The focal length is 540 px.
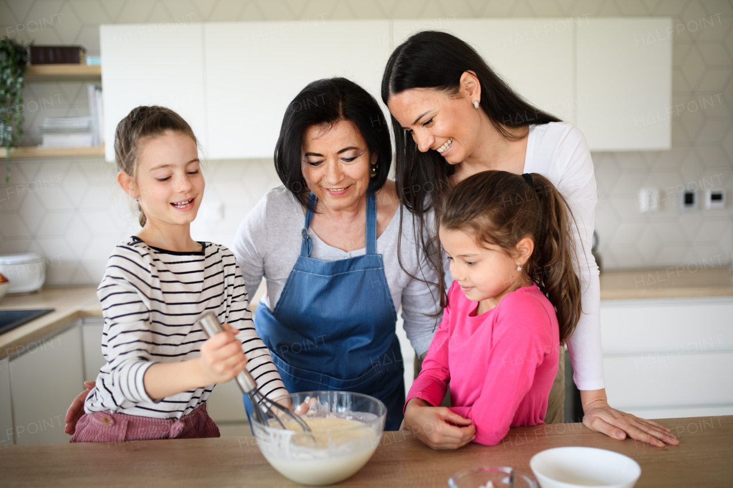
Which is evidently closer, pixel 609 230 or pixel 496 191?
pixel 496 191

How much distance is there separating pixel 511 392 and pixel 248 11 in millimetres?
2306

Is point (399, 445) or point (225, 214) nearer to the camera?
point (399, 445)

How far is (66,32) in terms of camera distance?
2576 millimetres

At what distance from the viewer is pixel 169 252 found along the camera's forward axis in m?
1.04

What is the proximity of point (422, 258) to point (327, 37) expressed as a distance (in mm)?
1316

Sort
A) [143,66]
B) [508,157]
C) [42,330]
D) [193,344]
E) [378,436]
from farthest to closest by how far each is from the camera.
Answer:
[143,66]
[42,330]
[508,157]
[193,344]
[378,436]

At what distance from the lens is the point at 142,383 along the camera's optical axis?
2.70 ft

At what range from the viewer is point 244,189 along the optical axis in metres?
2.71

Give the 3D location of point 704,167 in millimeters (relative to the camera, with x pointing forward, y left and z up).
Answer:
(2770, -1735, 391)

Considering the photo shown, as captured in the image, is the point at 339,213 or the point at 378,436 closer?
the point at 378,436

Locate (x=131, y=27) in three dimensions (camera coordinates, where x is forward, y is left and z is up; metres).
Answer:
(2.26, 0.98, 0.91)

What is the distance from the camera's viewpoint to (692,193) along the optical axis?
9.07 ft

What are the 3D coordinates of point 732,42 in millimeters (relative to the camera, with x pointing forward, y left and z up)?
(2709, -1838, 1013)

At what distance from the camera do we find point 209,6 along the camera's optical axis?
2584 millimetres

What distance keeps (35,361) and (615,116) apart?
2.49m

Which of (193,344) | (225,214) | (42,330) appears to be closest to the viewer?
(193,344)

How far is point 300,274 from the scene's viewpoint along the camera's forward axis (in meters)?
1.38

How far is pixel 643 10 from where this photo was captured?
105 inches

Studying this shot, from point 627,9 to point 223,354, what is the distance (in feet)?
9.03

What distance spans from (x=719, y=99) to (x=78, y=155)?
317 centimetres

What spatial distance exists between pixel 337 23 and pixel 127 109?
3.14 feet

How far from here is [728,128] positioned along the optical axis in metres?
2.76
